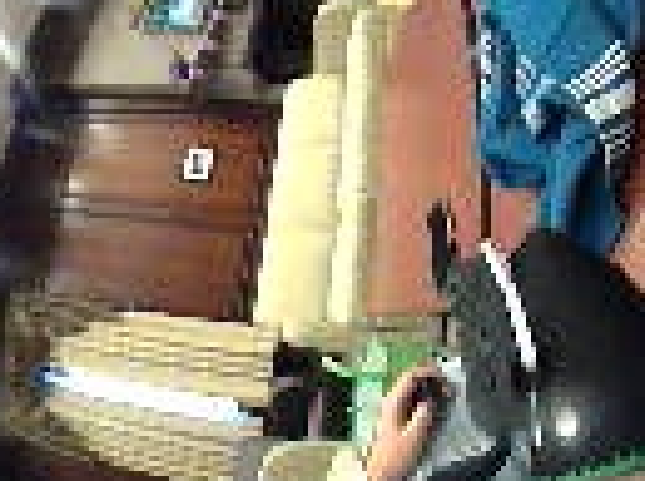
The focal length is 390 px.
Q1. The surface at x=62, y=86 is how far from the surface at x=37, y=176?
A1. 1.13 m.

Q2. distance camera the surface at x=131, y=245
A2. 3.78 m.

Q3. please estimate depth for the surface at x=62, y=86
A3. 3.77 m.

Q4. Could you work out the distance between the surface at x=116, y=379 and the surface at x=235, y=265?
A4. 1.68 m.

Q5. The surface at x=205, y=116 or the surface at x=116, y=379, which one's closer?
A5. The surface at x=116, y=379.

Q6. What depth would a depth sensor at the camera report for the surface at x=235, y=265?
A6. 3.82 m.

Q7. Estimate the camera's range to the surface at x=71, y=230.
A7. 3.75 m.

